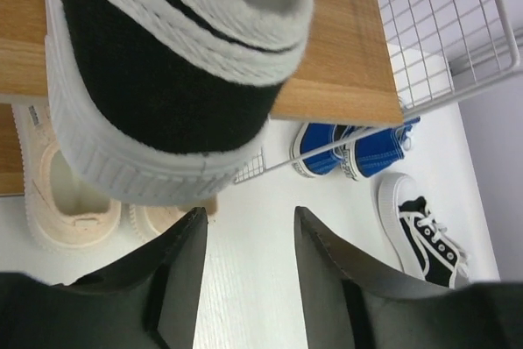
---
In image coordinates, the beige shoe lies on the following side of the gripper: left.
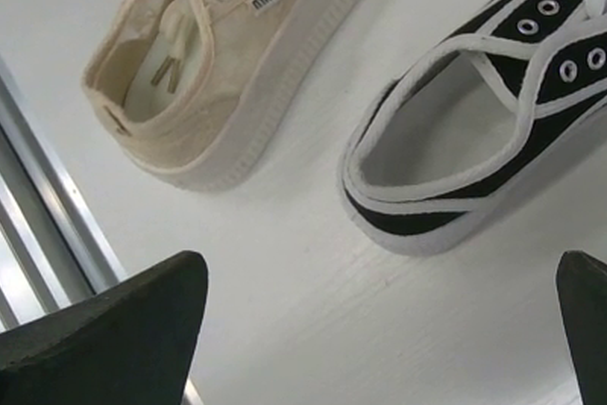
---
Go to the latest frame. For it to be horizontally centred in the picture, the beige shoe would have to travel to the right.
